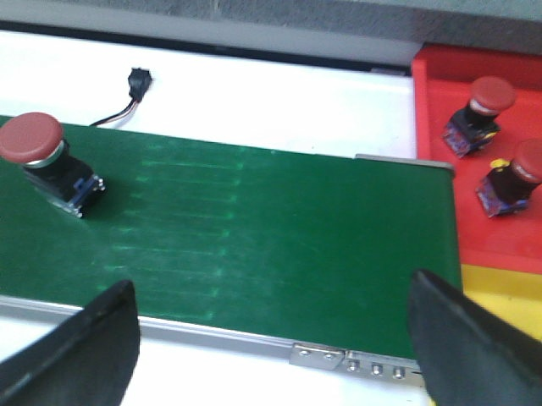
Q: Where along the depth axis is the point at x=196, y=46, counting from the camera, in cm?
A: 50.3 cm
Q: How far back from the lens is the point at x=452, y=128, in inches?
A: 16.0 in
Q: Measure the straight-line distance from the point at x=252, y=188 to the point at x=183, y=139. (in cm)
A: 7.5 cm
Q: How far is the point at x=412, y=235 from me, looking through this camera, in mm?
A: 304 mm
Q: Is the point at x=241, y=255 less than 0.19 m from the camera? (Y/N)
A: N
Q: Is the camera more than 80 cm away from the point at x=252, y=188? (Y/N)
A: N
